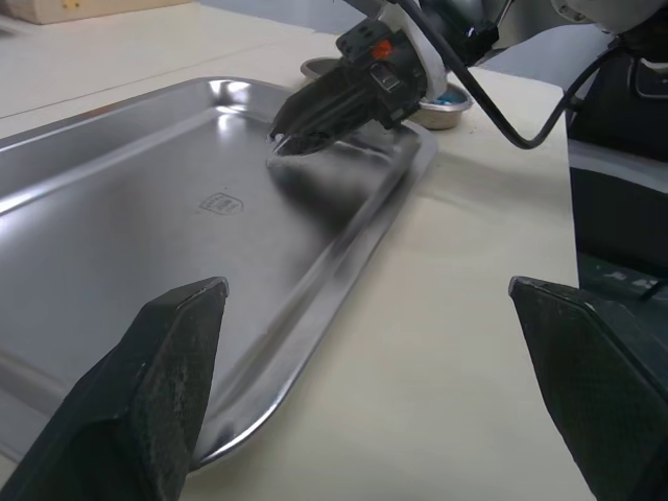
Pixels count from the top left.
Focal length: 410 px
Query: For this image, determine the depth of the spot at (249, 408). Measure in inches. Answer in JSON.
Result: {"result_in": 4.6}
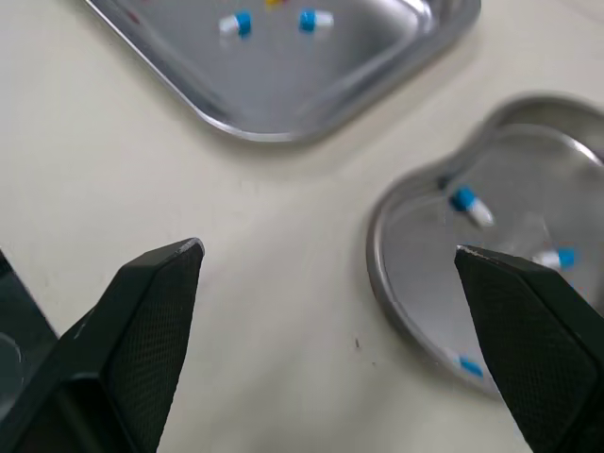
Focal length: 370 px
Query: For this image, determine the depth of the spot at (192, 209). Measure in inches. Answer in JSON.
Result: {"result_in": 6.8}
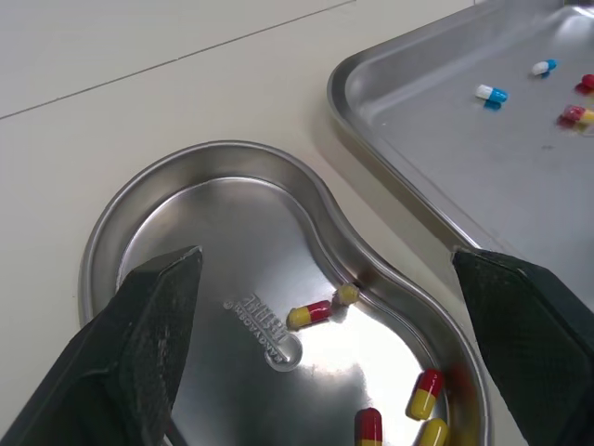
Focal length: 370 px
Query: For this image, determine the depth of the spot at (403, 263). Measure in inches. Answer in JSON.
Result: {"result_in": 6.6}
